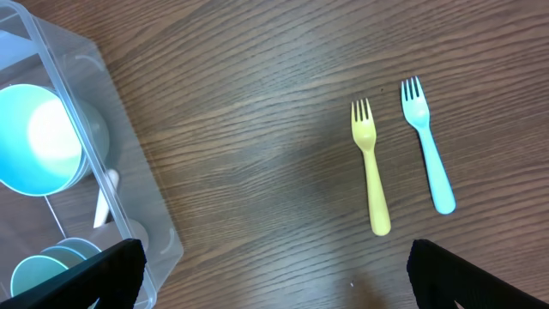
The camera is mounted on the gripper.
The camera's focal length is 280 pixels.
Prompt: need to line up on the container at (50, 58), how much each way
Response: 19.8 cm left and 4.6 cm up should do it.

Prompt: How far is the pale blue fork at (414, 101) displaced sideways from the gripper fingers?
Response: 15.2 cm right to line up with the pale blue fork at (414, 101).

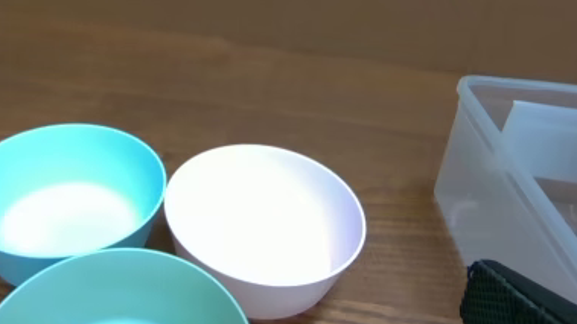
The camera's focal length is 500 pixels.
Prompt: need to line up on the blue bowl at (124, 311), how much each way
Response: 5.2 cm left and 13.9 cm down should do it.

Prompt: How far is the container at (265, 219) displaced sideways from the gripper fingers?
Response: 2.8 cm right to line up with the container at (265, 219).

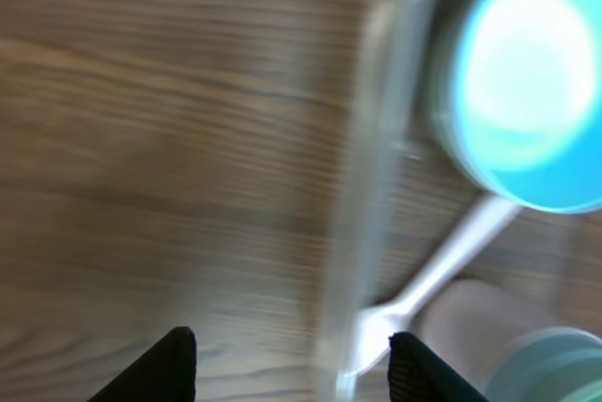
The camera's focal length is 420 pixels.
Prompt: need to line up on the blue bowl at (573, 93), how much each way
Response: 15.3 cm right and 2.2 cm up should do it.

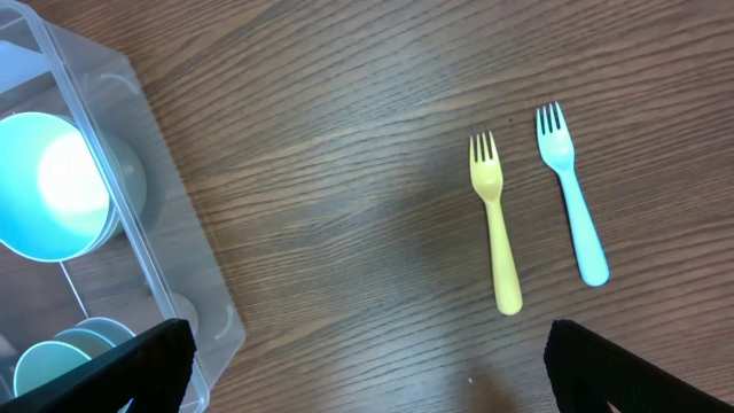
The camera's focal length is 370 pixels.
Prompt: need to line up on the container at (67, 78), how much each way
Response: 19.8 cm left and 4.6 cm up should do it.

